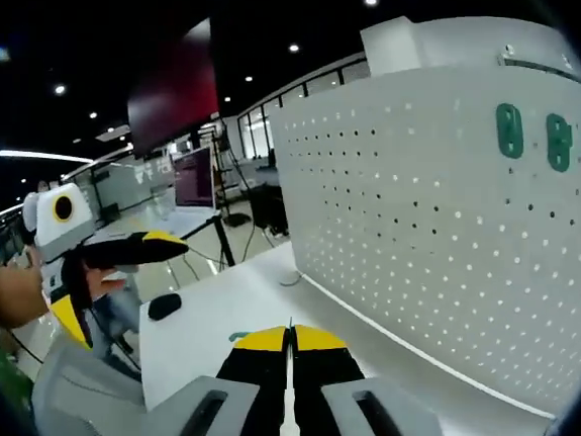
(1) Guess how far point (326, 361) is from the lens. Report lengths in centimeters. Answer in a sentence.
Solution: Relative to the camera, point (326, 361) sits at a depth of 6.8 cm.
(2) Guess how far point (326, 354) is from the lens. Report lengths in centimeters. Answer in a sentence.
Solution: Relative to the camera, point (326, 354) sits at a depth of 7.3 cm.
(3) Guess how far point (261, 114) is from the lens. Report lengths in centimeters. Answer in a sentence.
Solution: Relative to the camera, point (261, 114) sits at a depth of 550.9 cm.
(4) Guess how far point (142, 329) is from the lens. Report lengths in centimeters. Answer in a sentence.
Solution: Relative to the camera, point (142, 329) sits at a depth of 36.7 cm.
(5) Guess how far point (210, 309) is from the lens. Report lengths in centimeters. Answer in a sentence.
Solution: Relative to the camera, point (210, 309) sits at a depth of 43.3 cm.
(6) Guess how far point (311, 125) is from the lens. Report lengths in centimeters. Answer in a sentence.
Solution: Relative to the camera, point (311, 125) sits at a depth of 30.2 cm.
